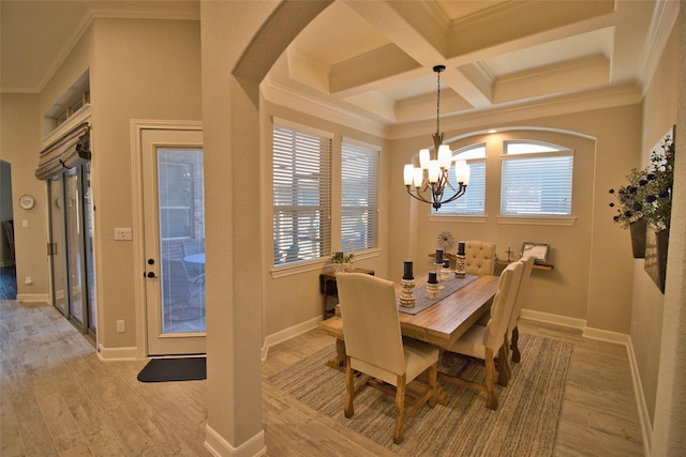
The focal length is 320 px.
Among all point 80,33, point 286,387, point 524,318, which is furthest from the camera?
point 524,318

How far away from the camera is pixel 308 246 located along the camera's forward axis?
13.4 feet

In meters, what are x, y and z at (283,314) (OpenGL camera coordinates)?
(-0.71, -1.02, -3.77)

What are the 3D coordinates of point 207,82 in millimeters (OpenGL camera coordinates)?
(-812, 873, -1893)

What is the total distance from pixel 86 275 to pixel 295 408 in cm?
307

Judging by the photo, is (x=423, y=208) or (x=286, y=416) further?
(x=423, y=208)

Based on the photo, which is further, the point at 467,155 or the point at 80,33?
the point at 467,155

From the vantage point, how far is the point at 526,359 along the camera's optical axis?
326 centimetres

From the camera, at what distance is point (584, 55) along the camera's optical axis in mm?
3396

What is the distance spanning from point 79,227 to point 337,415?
3677 mm

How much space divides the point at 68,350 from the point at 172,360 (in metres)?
1.25

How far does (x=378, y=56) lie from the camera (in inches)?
131

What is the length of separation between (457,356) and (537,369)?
28.9 inches

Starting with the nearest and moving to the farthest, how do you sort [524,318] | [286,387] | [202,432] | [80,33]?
1. [202,432]
2. [286,387]
3. [80,33]
4. [524,318]

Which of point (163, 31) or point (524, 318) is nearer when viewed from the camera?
point (163, 31)

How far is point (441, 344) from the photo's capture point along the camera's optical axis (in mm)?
2152

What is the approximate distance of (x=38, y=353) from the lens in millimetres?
3299

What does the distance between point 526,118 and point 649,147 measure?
157 centimetres

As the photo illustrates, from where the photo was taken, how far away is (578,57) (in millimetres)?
3451

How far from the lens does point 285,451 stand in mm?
2025

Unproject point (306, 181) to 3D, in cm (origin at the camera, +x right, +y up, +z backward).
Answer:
(-47, 60, -400)

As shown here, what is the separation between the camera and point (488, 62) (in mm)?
3547

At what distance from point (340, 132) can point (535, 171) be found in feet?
9.16
